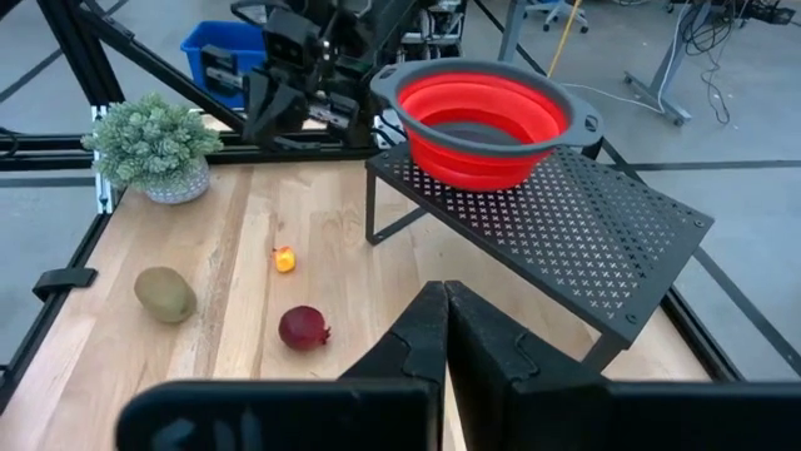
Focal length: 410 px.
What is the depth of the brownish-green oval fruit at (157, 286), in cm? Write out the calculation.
Actual size ≈ 7.0 cm
Edges: (142, 271), (186, 316)
Size in the image = √((186 − 142)² + (316 − 271)²) = 63 px
Distance from the camera = focal length × actual size ÷ size in the image = 410 × 7.0 ÷ 63 = 45.6 cm
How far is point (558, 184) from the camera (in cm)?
45.7
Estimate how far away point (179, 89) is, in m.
0.575
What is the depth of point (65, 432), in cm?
37.0
